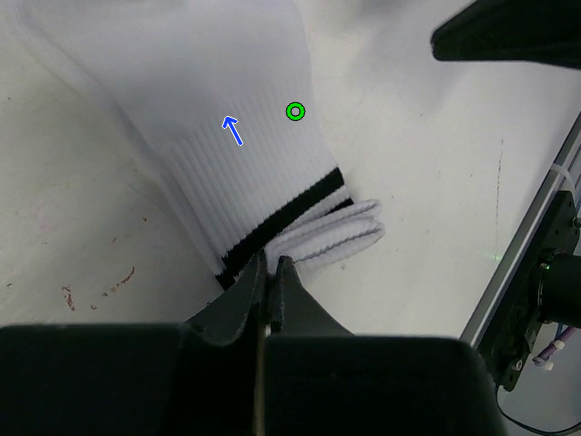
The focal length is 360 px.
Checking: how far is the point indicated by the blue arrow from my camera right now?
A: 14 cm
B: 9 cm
A
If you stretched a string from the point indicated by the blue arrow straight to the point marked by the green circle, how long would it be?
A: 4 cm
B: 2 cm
A
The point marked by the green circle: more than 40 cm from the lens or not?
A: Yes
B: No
B
